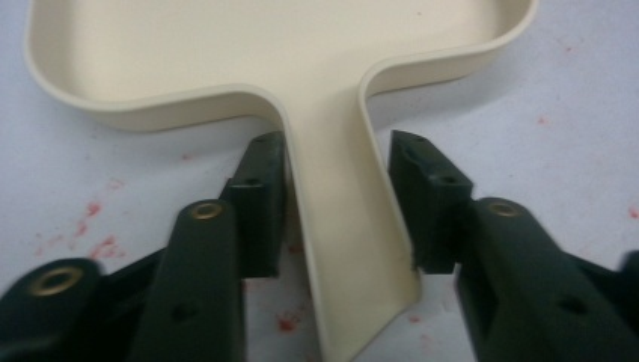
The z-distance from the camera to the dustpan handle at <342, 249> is 10 centimeters.
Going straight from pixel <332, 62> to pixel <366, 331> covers 9 centimeters.
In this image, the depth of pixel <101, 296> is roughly 5 centimeters.
